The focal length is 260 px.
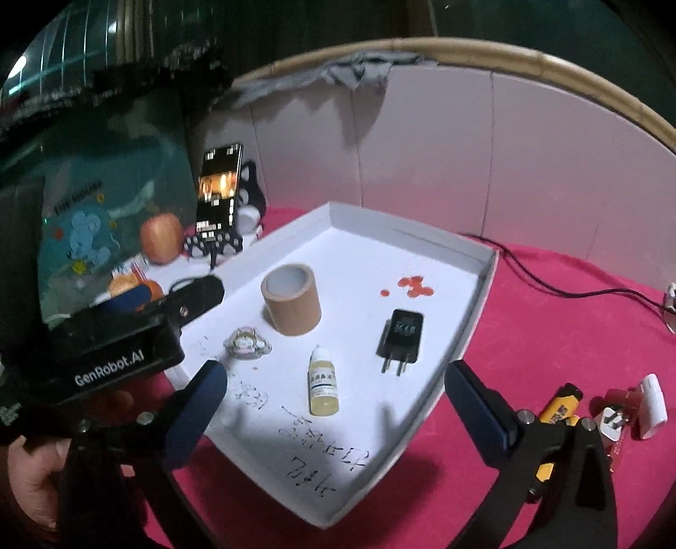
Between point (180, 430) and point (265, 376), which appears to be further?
point (265, 376)

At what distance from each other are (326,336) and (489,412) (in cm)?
17.8

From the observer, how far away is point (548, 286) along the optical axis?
235 mm

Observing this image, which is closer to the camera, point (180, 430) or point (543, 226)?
point (180, 430)

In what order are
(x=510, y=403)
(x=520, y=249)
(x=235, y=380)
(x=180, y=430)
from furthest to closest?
(x=520, y=249)
(x=235, y=380)
(x=510, y=403)
(x=180, y=430)

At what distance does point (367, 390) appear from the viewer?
19.0 centimetres

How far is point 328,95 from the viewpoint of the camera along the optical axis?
31.3 centimetres

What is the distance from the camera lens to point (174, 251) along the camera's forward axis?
14.64 inches

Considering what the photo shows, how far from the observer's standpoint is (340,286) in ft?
0.946

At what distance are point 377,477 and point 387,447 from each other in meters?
0.048

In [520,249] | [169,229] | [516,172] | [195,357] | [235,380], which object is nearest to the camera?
[235,380]

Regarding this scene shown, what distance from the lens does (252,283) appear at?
311 millimetres

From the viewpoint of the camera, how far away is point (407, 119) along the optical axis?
0.960 feet

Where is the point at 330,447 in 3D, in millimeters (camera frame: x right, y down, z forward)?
(-4, 114, 156)

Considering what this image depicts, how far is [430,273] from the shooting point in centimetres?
29.1

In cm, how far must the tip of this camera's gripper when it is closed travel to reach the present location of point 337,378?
8.2

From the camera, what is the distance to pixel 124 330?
80 millimetres

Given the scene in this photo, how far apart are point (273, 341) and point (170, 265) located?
10.65 inches

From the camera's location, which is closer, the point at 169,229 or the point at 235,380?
the point at 235,380

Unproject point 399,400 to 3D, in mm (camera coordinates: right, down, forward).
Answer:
(49, 88, 179)

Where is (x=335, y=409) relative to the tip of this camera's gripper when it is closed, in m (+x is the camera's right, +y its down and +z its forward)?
(-0.001, 0.053, 0.042)

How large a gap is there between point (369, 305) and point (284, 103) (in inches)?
13.74

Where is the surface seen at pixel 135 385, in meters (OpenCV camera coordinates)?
(-0.209, 0.106, 0.197)

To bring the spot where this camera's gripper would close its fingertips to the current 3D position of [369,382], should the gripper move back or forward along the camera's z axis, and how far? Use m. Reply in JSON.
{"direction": "forward", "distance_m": 0.066}

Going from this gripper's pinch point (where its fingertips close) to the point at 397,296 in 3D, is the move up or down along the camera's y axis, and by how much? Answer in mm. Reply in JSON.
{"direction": "up", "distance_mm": 24}

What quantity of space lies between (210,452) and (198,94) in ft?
1.847

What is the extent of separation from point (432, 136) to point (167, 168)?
48.3 cm
